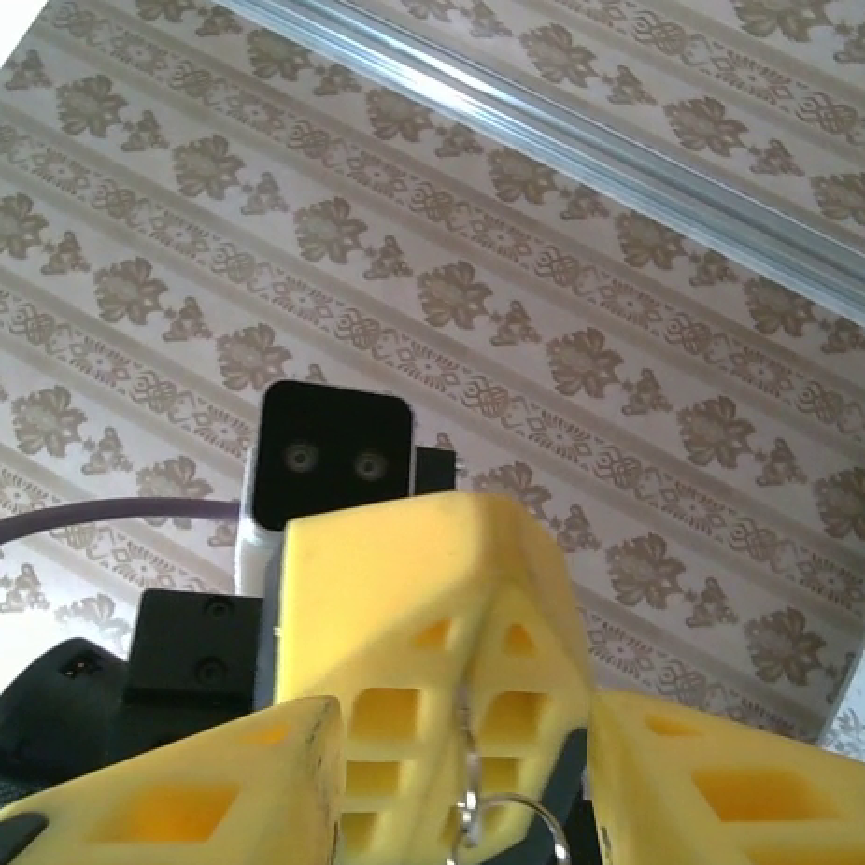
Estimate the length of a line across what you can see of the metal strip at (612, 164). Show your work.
Actual span ≈ 5.2 cm
Edges: (600, 190), (626, 137)
Apparent span = √((626 − 600)² + (190 − 137)²) = 59 px
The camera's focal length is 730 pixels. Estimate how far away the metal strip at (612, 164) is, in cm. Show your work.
Distance from the camera = focal length × actual span ÷ apparent span = 730 × 5.2 ÷ 59 = 64.3 cm
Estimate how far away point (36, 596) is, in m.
0.65
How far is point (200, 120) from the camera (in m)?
0.71
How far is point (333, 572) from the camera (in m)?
0.11
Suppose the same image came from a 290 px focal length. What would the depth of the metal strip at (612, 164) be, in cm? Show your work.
Distance from the camera = focal length × actual span ÷ apparent span = 290 × 5.2 ÷ 59 = 25.6 cm
